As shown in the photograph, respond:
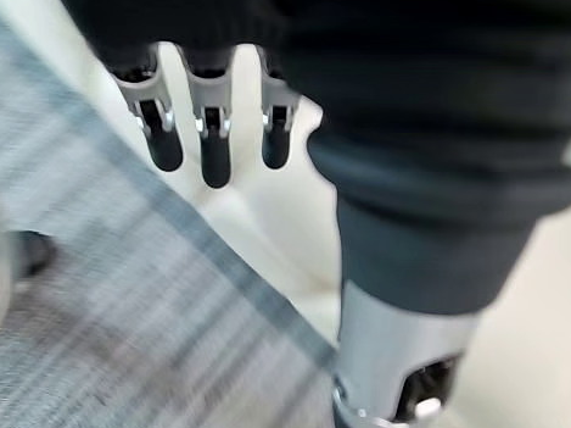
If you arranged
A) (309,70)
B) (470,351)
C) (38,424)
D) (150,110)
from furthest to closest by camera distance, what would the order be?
(38,424) → (470,351) → (150,110) → (309,70)

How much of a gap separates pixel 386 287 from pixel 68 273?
593mm

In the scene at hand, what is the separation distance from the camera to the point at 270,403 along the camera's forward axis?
617 millimetres

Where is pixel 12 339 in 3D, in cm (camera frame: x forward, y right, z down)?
(48.9, -39.2, 18.0)

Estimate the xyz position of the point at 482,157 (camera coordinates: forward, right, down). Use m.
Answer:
(0.055, 0.027, -0.008)

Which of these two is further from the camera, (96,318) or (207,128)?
(96,318)

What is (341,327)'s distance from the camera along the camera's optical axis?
0.258 feet

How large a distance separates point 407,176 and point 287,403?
664 millimetres

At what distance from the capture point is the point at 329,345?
2.257ft

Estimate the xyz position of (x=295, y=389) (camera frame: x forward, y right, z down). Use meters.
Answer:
(0.641, 0.017, 0.312)

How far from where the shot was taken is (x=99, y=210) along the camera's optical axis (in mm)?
577

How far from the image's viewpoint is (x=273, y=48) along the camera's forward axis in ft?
0.211

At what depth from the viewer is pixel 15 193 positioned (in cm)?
53.4

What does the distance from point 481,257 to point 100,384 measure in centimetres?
60.7

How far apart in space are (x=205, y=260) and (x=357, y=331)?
0.577m

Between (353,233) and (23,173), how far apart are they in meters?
0.640

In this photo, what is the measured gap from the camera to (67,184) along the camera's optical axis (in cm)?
56.8

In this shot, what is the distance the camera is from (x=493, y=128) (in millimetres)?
53

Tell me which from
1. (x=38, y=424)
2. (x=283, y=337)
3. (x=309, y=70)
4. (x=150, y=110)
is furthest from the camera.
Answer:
(x=283, y=337)

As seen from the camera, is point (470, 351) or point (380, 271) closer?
point (380, 271)

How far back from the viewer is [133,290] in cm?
56.8

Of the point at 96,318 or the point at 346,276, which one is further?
the point at 96,318

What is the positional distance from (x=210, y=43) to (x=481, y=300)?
0.215 feet
